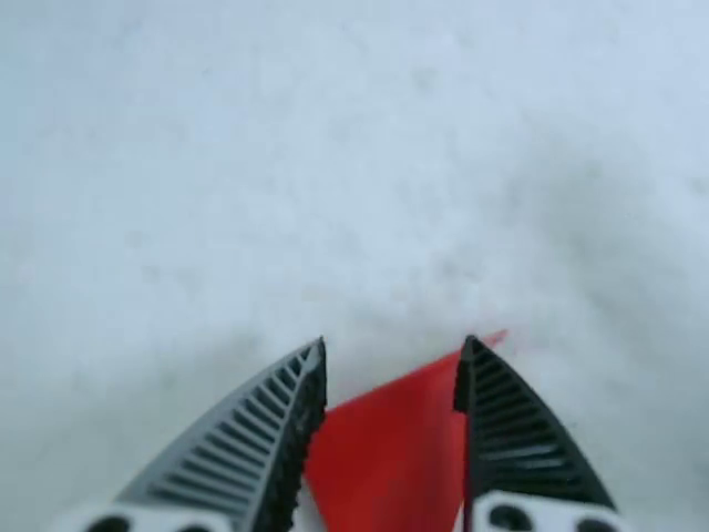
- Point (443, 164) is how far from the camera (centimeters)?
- 15.8 centimetres.
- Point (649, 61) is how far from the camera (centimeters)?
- 17.1 centimetres.
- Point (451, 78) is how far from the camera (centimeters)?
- 16.5 centimetres.
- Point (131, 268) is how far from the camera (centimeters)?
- 14.5 centimetres.
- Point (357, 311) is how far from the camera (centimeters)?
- 14.6 centimetres.
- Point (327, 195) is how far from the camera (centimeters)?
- 15.4 centimetres.
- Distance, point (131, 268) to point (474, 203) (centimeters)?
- 10.4 centimetres.
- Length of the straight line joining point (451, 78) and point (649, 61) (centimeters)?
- 7.0 centimetres.
